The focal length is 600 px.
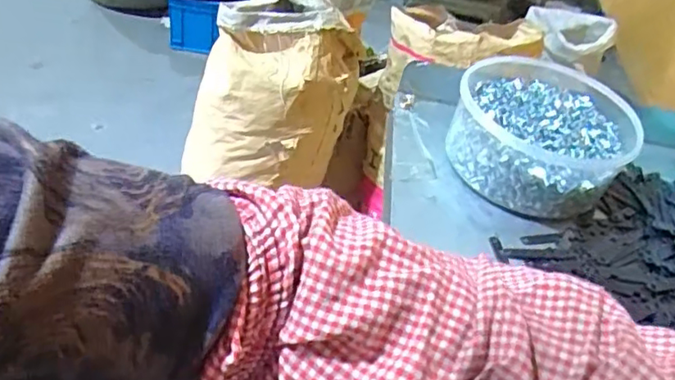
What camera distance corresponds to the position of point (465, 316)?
26.0 centimetres

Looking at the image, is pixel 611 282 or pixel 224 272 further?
pixel 611 282

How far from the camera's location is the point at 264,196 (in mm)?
265

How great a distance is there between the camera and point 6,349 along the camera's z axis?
188 mm

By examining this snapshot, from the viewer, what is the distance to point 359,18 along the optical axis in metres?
1.660

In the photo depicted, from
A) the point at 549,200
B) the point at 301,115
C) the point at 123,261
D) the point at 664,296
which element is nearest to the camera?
the point at 123,261

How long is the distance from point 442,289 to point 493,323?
25 millimetres

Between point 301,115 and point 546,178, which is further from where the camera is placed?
point 301,115

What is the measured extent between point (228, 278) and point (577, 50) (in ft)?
6.969

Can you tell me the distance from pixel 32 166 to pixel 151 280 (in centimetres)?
5.6

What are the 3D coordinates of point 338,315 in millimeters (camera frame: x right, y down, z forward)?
(0, 52, 246)

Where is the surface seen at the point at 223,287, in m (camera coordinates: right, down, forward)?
(-0.045, 0.039, 0.234)

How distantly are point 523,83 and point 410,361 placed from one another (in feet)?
1.261

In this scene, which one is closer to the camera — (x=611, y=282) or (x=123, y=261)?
(x=123, y=261)

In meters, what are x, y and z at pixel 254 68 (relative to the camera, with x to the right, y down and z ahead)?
(-0.167, -0.244, 1.189)

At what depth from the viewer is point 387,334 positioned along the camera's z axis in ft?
0.826

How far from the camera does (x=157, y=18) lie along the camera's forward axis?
2243mm

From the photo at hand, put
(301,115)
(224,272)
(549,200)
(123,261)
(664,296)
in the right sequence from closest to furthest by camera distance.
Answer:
(123,261)
(224,272)
(664,296)
(549,200)
(301,115)

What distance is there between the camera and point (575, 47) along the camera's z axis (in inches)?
83.30

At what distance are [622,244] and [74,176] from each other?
430 millimetres

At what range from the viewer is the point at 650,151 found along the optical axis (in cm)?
60.8

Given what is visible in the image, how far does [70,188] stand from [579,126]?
44.4 centimetres

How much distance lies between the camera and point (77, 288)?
0.641ft
